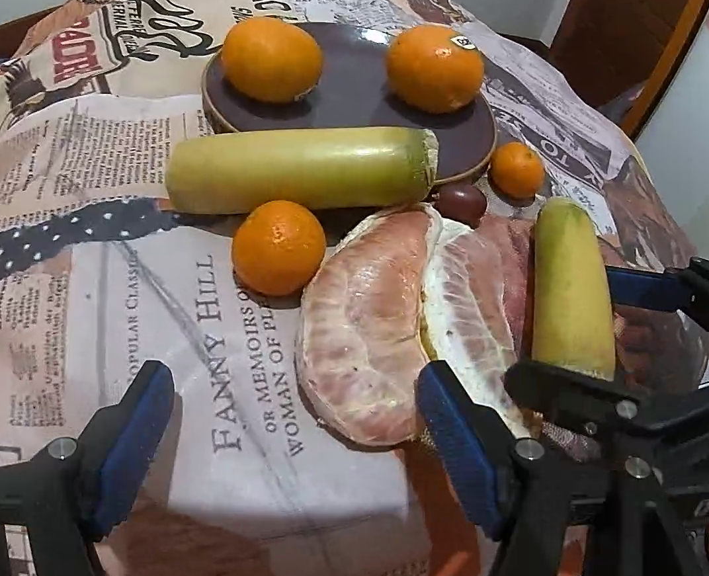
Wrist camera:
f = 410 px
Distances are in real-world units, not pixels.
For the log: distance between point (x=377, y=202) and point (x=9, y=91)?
about 287 mm
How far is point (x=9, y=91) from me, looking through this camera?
about 195 mm
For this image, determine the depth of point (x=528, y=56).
about 411 mm
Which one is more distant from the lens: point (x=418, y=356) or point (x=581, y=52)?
point (x=581, y=52)
